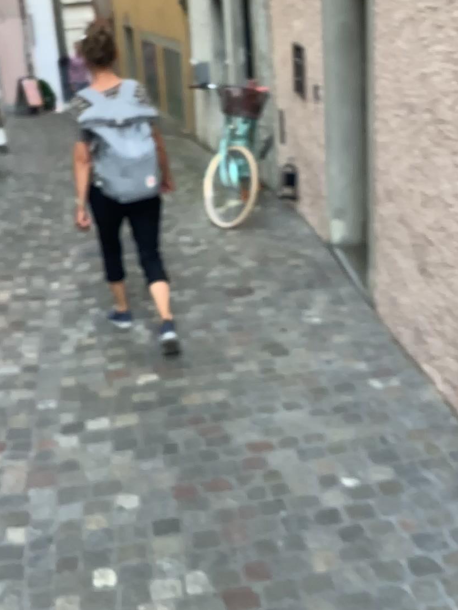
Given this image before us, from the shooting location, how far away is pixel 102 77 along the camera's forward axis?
4114mm

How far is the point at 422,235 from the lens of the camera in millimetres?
3441

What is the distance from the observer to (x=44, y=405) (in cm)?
380

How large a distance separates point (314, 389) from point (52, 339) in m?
1.51

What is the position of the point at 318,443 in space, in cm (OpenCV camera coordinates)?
(32, 49, 329)

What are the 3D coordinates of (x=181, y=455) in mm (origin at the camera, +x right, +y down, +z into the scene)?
(-173, 541, 3299)

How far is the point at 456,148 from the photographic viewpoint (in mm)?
2931

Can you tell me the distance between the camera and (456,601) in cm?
240

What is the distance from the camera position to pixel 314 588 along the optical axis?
250 centimetres

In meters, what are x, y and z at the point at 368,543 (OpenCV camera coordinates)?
(0.40, 0.68, 2.67)

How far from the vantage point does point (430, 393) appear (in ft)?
11.6

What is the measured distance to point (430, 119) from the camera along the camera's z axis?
10.4 feet

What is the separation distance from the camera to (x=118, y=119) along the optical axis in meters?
4.14

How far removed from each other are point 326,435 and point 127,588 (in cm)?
105

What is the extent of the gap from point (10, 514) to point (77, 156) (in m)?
1.78
